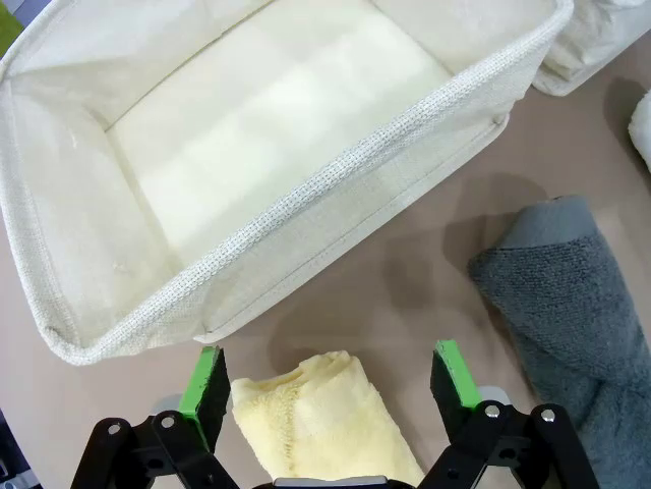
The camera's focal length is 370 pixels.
The range from the camera to point 409,277 is 232 millimetres.
Of point 579,243 and point 255,396, the camera is closer to point 579,243.
The distance from point 608,257 to point 579,243 is 28 millimetres.
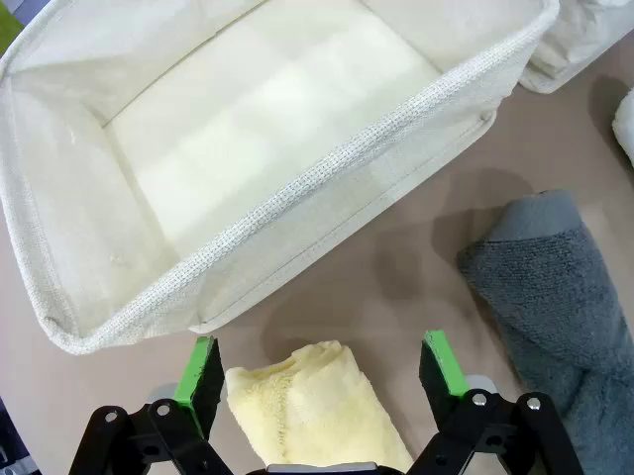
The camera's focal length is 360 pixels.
The range from the camera to point 259,158 is 250 millimetres.
Of point 16,205 and point 330,163, the camera is closer to point 330,163.
The distance from point 483,363 to point 330,163 is 186 millimetres.
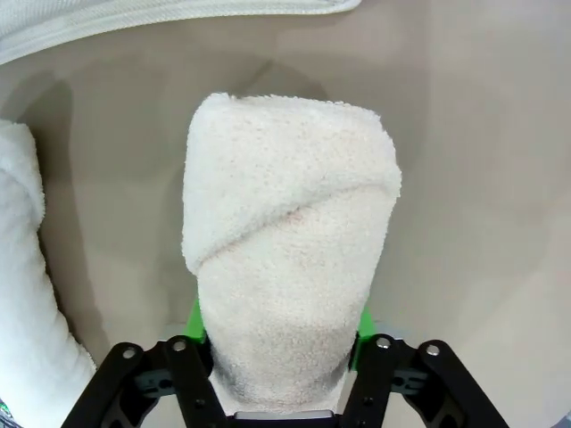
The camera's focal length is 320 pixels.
The range from the camera to point 454,219 is 155 millimetres.
Of point 127,262 and point 305,382, the camera is closer to point 305,382.
The distance from point 66,49 to point 475,136 is 231 millimetres.
